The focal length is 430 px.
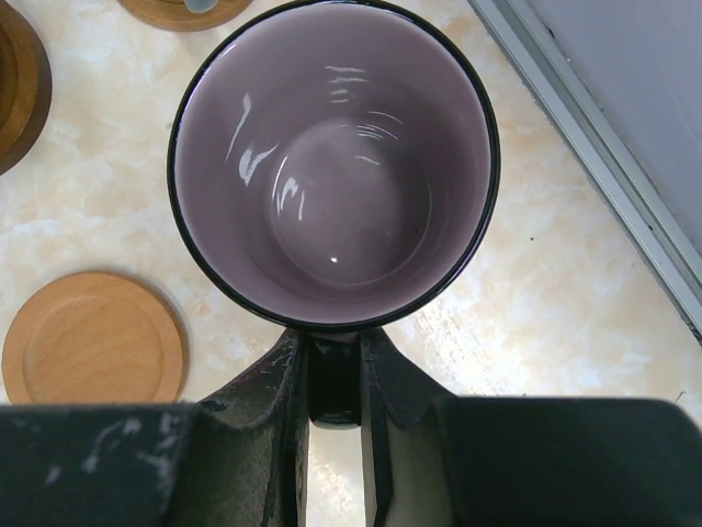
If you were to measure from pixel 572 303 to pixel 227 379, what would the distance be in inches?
7.35

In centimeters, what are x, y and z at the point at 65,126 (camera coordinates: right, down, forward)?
(-15.0, -7.3, 22.2)

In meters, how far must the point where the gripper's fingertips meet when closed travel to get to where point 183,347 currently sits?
0.11

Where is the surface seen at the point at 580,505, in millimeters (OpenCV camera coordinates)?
(16, 17, 30)

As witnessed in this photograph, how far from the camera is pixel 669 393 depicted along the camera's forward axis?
9.07 inches

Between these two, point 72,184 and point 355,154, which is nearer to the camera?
point 355,154

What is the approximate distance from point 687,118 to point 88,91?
311 millimetres

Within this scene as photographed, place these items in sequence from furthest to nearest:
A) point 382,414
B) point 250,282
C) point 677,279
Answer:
point 677,279 → point 250,282 → point 382,414

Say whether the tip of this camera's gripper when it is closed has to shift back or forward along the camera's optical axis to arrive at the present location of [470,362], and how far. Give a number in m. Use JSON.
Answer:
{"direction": "forward", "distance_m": 0.077}

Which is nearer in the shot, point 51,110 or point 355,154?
point 355,154

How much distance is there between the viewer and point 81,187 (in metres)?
0.22

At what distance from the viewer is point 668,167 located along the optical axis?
240 millimetres

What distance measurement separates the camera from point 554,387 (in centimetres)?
22.8

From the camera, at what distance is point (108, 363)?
0.21 metres

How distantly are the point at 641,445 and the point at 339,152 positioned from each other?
13.7cm

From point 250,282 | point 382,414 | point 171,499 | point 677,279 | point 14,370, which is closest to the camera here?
point 171,499

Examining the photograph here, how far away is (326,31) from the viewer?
0.12m

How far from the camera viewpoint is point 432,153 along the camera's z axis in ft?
0.47

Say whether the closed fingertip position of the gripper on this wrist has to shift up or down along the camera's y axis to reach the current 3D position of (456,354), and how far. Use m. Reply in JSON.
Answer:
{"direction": "down", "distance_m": 0.026}

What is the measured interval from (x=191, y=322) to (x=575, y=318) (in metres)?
0.20

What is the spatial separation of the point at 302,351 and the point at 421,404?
0.04m

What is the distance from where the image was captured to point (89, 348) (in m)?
0.21

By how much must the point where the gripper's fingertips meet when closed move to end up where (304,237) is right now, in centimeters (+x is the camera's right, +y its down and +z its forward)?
(-1.3, -3.1, 0.8)

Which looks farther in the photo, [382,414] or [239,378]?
[239,378]

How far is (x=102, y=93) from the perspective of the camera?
0.22 m

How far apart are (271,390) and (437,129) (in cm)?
9.4

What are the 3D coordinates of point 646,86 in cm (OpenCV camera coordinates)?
(15.7, -9.6, 22.6)
